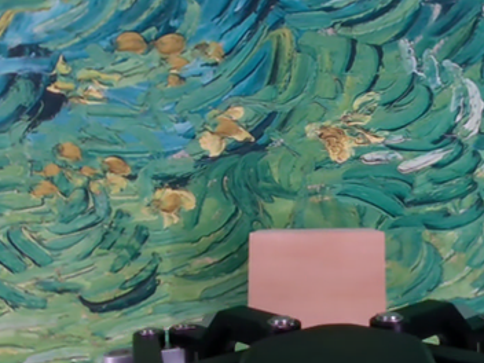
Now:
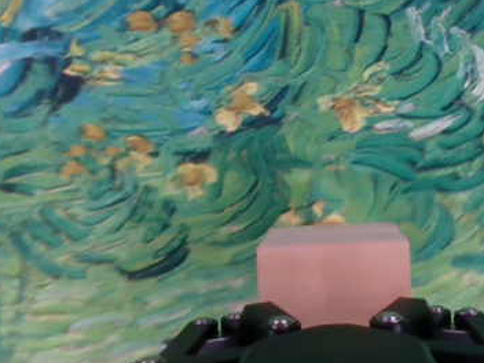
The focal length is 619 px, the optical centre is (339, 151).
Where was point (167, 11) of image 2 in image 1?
[157, 33]
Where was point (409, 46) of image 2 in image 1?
[400, 77]
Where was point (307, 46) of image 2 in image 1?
[297, 72]
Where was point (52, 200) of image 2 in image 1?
[21, 221]
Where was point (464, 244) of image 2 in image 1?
[452, 286]
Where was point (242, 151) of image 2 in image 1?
[224, 178]
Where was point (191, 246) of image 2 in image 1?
[161, 278]
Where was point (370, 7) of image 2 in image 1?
[362, 37]
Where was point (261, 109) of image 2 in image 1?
[247, 134]
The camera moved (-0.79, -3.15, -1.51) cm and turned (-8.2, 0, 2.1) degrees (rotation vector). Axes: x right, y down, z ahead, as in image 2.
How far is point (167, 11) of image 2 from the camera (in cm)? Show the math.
Same point in image 1: (157, 33)
Lens distortion: small
Corrected for the turn = (157, 33) rotated by (8.2, 0, -2.1) degrees = (144, -55)
Disparity in y = -55 - 11 = -66 px
Pixels from centre = -55 - 151 = -206 px
Depth = (focal length * move down - pixels from centre * move ahead) / disparity = (619 * (-3.15) - (-206) * (-1.51)) / (-66) = (-1949.85 - 311.06) / (-66) = -2260.91 / (-66) = 34.3 cm
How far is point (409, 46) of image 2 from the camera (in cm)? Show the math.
Same point in image 1: (400, 77)
Lens distortion: small
Corrected for the turn = (400, 77) rotated by (8.2, 0, -2.1) degrees = (397, -17)
Disparity in y = -17 - 46 = -63 px
Pixels from centre = -17 - 151 = -168 px
Depth = (focal length * move down - pixels from centre * move ahead) / disparity = (619 * (-3.15) - (-168) * (-1.51)) / (-63) = (-1949.85 - 253.68) / (-63) = -2203.53 / (-63) = 35.0 cm
